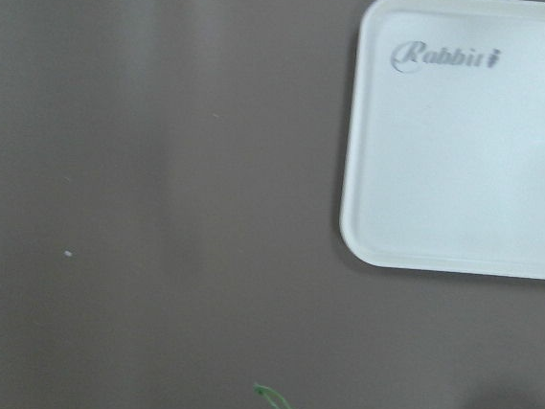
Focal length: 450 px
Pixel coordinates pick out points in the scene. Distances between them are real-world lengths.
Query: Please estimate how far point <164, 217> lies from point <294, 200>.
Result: 97 millimeters.
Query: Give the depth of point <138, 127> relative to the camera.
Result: 334 millimeters.
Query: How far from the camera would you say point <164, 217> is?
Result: 329 millimeters.
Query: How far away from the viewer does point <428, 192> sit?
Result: 342 millimeters.
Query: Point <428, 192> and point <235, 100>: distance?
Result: 165 millimeters.
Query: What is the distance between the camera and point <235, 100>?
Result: 340 millimeters.
